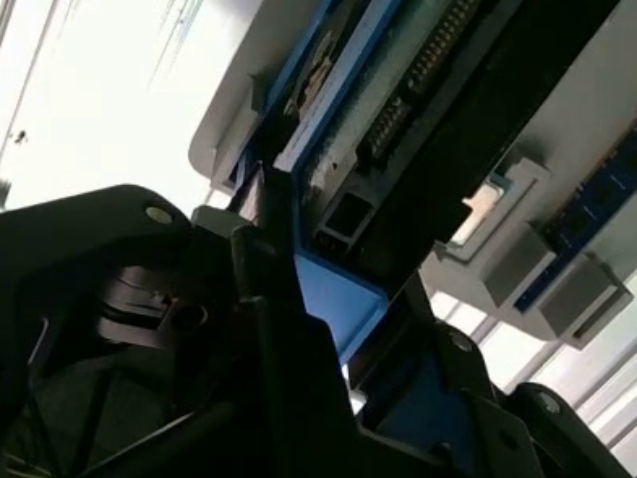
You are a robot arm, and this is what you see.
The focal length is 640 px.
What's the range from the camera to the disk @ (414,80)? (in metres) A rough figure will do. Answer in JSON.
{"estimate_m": 0.12}
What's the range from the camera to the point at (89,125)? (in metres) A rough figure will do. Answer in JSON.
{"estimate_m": 0.27}
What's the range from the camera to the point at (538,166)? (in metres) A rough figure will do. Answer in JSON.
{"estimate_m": 0.27}
